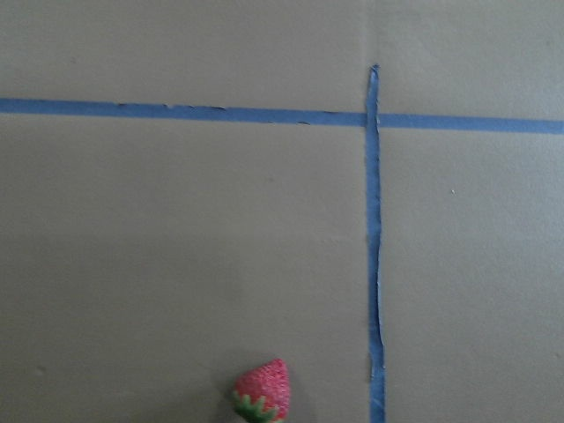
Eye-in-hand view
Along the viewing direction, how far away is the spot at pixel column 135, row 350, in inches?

Roughly 9.5 inches.

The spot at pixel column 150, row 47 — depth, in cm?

Somewhere near 26.9 centimeters.

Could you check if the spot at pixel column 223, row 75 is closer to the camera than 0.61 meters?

yes

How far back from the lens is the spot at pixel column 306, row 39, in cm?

The depth is 28.0 centimeters.

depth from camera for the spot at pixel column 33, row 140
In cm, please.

Close to 25.3 centimeters.

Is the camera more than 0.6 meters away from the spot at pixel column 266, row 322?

no

